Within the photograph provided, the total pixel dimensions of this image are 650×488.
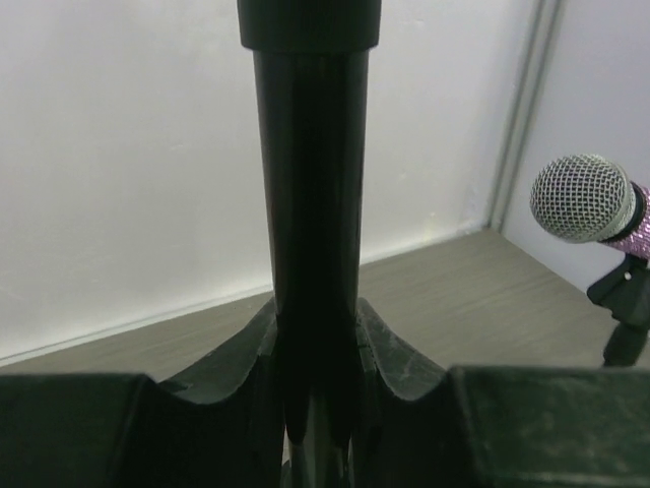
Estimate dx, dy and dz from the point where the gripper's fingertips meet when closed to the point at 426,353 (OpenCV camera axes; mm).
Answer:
(122, 111, 369)

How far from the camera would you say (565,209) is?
0.766 feet

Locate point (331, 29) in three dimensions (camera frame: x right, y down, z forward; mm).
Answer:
(1, -33, 67)

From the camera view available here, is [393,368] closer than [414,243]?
Yes

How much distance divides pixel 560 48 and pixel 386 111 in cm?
26.1

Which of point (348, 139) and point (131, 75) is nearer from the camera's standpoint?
point (348, 139)

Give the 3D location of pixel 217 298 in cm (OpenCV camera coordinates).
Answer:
(-14.7, 7.5, 60.2)

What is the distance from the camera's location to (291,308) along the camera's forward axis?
96 millimetres

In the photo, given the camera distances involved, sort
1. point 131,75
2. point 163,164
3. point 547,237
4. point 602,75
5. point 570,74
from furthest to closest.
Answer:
point 547,237 → point 570,74 → point 602,75 → point 163,164 → point 131,75

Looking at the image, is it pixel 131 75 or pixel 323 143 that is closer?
pixel 323 143

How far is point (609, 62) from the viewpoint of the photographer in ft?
1.793

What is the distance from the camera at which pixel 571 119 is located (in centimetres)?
61.0

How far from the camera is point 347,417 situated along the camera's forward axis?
10.9 centimetres

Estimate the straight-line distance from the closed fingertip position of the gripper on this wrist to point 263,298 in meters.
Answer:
0.462

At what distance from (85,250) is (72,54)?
0.218 m

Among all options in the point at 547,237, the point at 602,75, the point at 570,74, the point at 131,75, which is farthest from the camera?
the point at 547,237

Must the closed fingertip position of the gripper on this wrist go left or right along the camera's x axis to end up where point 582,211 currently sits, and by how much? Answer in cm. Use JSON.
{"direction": "right", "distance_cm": 13.8}

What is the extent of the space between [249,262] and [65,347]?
250 mm

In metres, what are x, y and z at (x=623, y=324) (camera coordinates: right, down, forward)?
(0.238, 0.065, 0.347)

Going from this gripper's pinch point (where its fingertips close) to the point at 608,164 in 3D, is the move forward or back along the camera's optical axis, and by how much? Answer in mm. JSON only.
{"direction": "forward", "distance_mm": 82}

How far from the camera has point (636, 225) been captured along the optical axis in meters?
0.246

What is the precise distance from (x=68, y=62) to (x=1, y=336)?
1.104 ft

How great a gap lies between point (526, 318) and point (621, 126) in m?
0.270

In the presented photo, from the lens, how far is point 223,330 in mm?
551

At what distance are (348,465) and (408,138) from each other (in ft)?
1.826

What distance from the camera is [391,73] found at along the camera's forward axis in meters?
0.564

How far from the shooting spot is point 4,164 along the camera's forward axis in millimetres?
438
